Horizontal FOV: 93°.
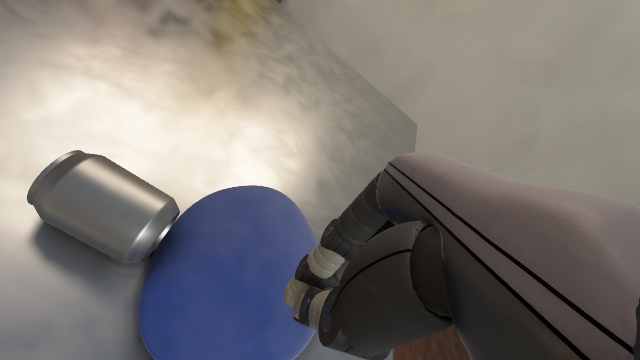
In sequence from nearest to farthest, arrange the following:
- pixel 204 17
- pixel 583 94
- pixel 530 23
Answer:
pixel 204 17 < pixel 530 23 < pixel 583 94

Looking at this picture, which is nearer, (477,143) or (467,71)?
(467,71)

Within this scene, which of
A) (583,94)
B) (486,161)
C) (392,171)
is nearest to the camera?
(392,171)

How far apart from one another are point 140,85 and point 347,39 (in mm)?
1487

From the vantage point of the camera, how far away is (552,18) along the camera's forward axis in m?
1.388

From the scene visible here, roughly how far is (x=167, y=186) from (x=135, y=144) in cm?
6.6

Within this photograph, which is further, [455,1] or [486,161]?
[486,161]

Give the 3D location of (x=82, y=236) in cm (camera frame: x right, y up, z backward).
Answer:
(-19.5, -4.6, -25.0)

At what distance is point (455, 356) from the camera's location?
5.624ft

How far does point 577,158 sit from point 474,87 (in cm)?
71.2

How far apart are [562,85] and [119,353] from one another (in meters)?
1.974

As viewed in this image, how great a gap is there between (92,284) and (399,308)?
295 mm

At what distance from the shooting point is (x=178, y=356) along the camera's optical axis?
0.247 meters

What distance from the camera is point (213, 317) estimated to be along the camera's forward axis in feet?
0.911

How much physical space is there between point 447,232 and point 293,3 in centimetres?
188.9

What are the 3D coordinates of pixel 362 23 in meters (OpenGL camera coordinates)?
(0.227, 0.837, -1.629)

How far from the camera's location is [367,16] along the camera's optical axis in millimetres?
1603

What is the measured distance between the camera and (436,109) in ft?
5.807

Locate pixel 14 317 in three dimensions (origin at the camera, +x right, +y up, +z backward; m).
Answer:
(-0.229, -0.103, -0.228)

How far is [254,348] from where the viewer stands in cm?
28.3

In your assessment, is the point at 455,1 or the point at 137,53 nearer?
the point at 137,53

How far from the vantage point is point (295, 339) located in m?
0.313

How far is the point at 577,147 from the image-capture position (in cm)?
166.4
